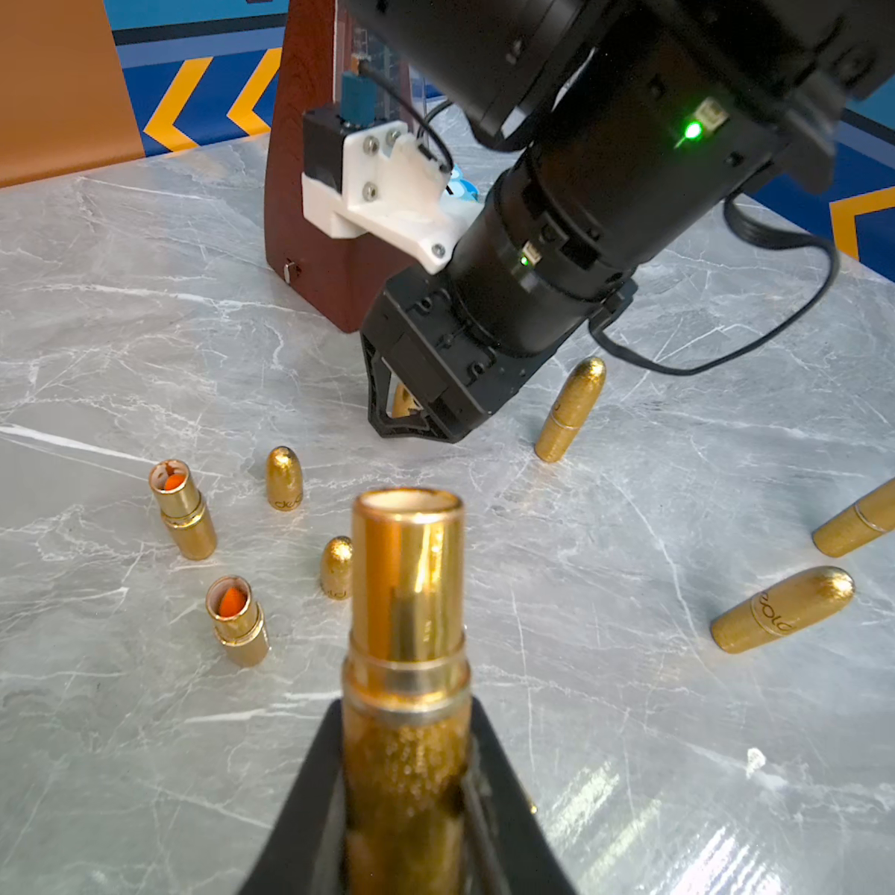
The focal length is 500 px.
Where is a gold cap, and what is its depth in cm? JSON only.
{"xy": [812, 594], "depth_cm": 20.9}
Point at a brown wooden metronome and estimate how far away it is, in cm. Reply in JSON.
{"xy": [335, 271], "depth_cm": 33.0}
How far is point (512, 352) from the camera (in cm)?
20.8
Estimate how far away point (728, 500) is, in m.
0.31
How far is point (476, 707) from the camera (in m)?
0.08
